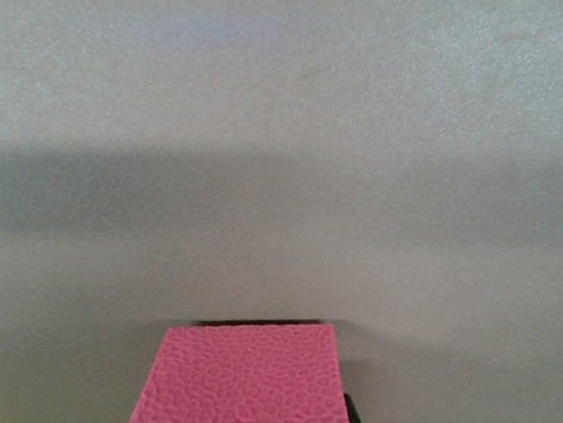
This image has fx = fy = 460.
Input: Does pixel 132,31 lie beyond 7 cm of the camera?
Output: yes
Input: Give me the range from the camera to pixel 281,335.
Output: 15.9 cm
Input: Pixel 232,4 to pixel 40,279, how far?
Output: 12.4 cm
Input: Distance of pixel 271,347 relative to pixel 239,81?
Output: 9.0 cm
